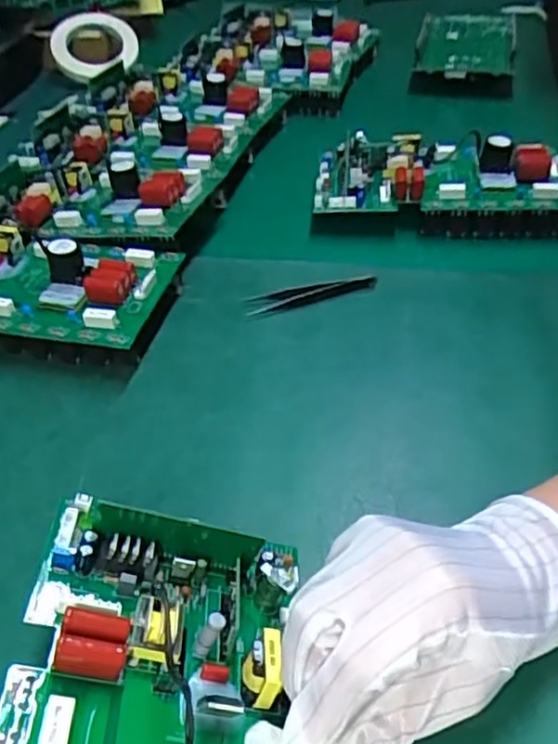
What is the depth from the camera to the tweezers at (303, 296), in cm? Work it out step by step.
Edge pixels: (246, 308), (376, 281)
Physical size across the view: about 10.7 cm
Size in the image = sqrt((376 - 246)^2 + (308 - 281)^2) = 133 px
Focal length: about 670 px
Distance = focal length * physical size / size in the image = 670 * 10.7 / 133 = 53.9 cm
